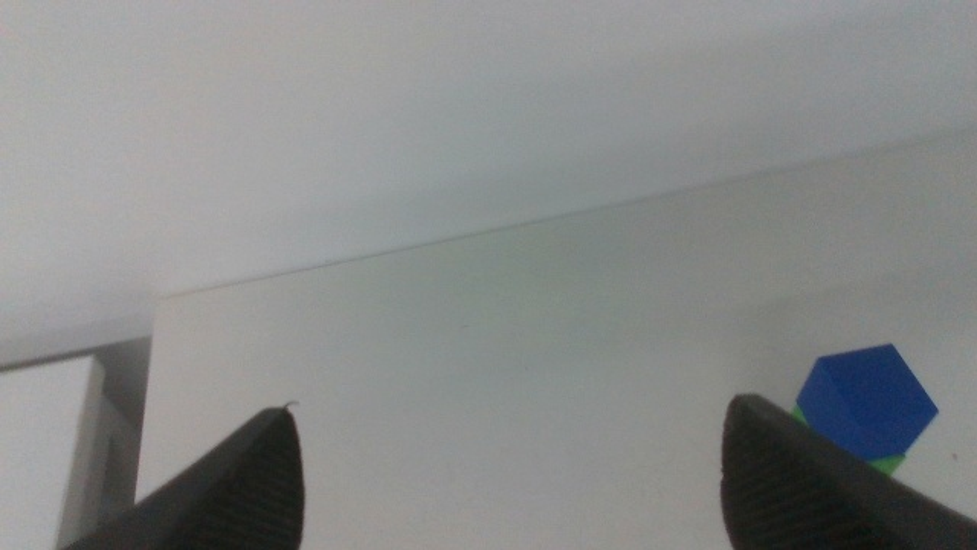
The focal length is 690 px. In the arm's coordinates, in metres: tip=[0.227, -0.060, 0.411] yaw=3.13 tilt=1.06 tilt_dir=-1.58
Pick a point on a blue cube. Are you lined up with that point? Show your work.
Blue cube: pixel (864, 401)
Where the gripper would land if lowered vertically: below the image
Error right in the image ≈ 0.210 m
Error up in the image ≈ 0.144 m
Image right, in the arm's axes = (cos(yaw), sin(yaw)) = (cos(3.13), sin(3.13)) = (-1.000, 0.012)
Image up, in the arm's axes = (-sin(yaw), cos(yaw)) = (-0.012, -1.000)
Move = error right × image right + error up × image up = 0.210 × (-1.000, 0.012) + 0.144 × (-0.012, -1.000) = (-0.212, -0.141) m
Target = tip + move = (0.227, -0.060) + (-0.212, -0.141) = (0.015, -0.201) m
Length of the move = √((-0.212)² + (-0.141)²) = 0.255 m
Lined up (within 0.02 m)? 0.255 ≥ 0.02, so no
